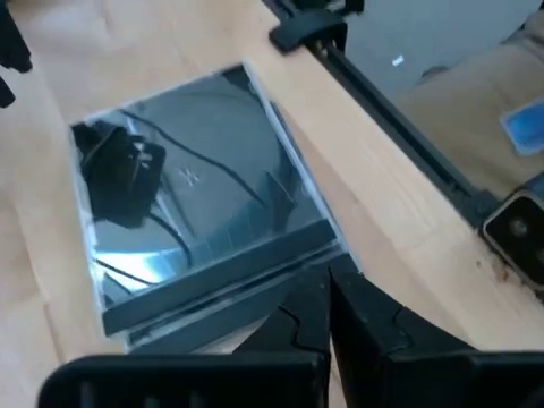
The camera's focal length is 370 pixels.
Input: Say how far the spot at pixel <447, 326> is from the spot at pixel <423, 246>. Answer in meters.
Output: 0.044 meters.
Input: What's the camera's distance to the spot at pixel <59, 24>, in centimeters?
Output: 32.9 centimeters.
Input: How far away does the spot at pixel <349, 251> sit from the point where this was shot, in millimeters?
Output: 191 millimeters.
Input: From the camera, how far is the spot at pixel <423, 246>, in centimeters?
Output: 20.0 centimeters.
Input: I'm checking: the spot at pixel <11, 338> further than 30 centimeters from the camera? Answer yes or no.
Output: No.
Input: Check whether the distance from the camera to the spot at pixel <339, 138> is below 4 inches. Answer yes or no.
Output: No.
